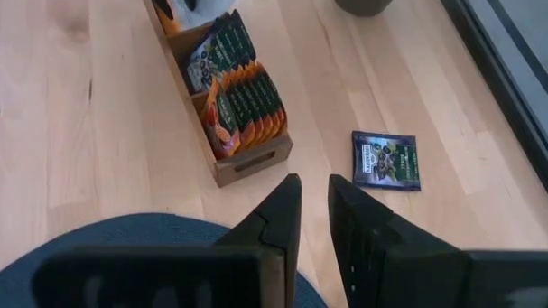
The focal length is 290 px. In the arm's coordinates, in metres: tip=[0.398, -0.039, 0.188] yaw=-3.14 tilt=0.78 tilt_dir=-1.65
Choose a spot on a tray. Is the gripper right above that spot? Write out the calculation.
Tray: pixel (248, 159)
Going straight down, the gripper lands at: (281, 244)
Error right in the picture ≈ -0.034 m
Error up in the picture ≈ 0.067 m
Picture right, in the arm's axes = (cos(yaw), sin(yaw)) = (cos(-3.14), sin(-3.14)) = (-1.000, -0.002)
Picture up, in the arm's axes = (-sin(yaw), cos(yaw)) = (0.002, -1.000)
Move = error right × picture right + error up × picture up = -0.034 × (-1.000, -0.002) + 0.067 × (0.002, -1.000) = (0.034, -0.067) m
New position = tip + move = (0.398, -0.039) + (0.034, -0.067) = (0.432, -0.106) m
Length of the move = √(0.034² + (-0.067)²) = 0.075 m
Lined up (within 0.02 m)? 0.075 ≥ 0.02, so no
